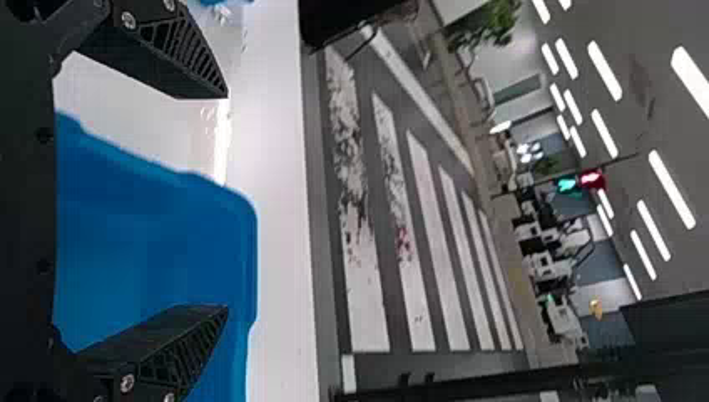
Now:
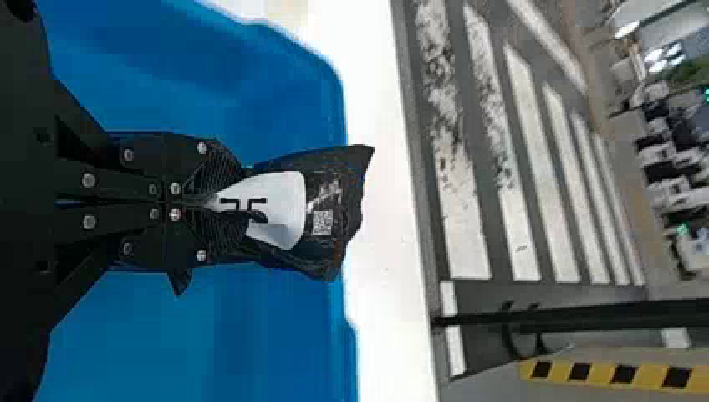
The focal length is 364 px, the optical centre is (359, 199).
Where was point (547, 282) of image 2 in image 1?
[442, 351]
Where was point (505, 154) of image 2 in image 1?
[405, 229]
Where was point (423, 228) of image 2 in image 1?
[327, 302]
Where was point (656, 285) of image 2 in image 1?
[532, 349]
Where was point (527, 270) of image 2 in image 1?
[423, 340]
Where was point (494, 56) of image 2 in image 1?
[397, 140]
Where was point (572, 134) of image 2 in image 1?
[463, 212]
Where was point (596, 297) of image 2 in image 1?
[484, 364]
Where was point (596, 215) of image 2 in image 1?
[483, 285]
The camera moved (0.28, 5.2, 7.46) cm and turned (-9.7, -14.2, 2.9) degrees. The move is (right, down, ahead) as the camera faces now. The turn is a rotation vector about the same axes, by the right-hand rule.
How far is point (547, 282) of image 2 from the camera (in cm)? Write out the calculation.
Match in image 1: (442, 351)
Lens distortion: small
With the camera's turn undone = (442, 351) rotated by (9.7, 14.2, -2.9) degrees = (544, 286)
Shift in y = 286 - 282 = 4 px, too small to triangulate
Depth by eye ≈ 261.6 cm
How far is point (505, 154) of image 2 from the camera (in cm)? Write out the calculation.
Match in image 1: (405, 229)
Lens distortion: small
With the camera's turn undone = (405, 229) rotated by (9.7, 14.2, -2.9) degrees = (502, 162)
Shift in y = 162 - 154 = 8 px, too small to triangulate
Depth by eye ≈ 271.8 cm
